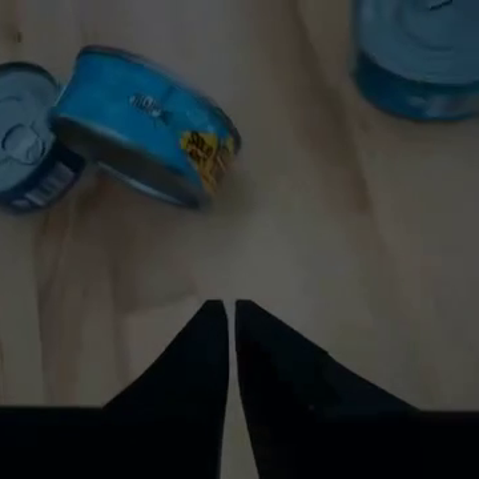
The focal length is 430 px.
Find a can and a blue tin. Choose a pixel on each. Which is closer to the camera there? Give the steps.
Can: pixel (135, 120), depth ≈ 16.5 cm
Blue tin: pixel (450, 52), depth ≈ 19.0 cm
Compare the depths: 16.5 < 19.0
Closer to the camera: can
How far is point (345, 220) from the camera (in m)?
0.210
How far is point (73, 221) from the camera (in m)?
0.253
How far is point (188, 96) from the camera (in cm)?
16.9
